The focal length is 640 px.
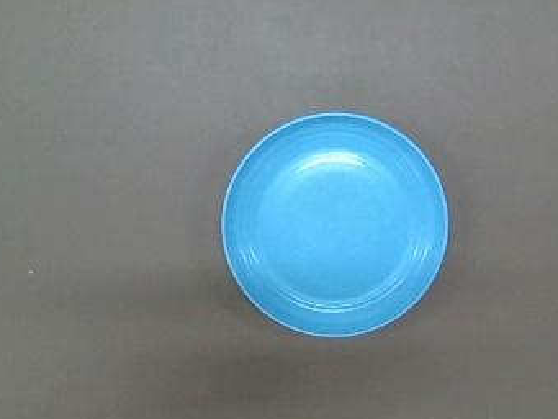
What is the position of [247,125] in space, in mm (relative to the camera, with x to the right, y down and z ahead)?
(-27, -74, 570)

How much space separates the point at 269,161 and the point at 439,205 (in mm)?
154

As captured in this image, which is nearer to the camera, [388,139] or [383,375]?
[388,139]

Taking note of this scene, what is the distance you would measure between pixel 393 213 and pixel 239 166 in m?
0.144

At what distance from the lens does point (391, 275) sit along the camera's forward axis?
0.572 metres

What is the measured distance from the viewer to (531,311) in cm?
58.1

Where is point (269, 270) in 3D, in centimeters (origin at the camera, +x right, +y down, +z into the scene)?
(-0.8, 5.5, 57.2)

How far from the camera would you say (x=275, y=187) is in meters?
0.568

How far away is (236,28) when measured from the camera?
56.1cm

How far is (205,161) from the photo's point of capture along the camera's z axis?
574 millimetres

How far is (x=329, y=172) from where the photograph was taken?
0.566 meters

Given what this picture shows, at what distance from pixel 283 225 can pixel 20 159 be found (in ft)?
0.788

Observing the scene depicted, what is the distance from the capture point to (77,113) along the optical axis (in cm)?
57.2

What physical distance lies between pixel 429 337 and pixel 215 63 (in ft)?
1.044

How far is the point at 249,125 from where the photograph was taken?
56.9 centimetres

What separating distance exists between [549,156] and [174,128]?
0.340m

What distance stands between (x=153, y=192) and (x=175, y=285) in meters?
0.087

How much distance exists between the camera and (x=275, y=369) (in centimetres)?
59.2

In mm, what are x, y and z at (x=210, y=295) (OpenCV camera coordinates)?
(-62, 79, 586)

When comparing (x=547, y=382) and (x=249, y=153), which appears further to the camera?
(x=547, y=382)

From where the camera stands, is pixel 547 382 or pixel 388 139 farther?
pixel 547 382
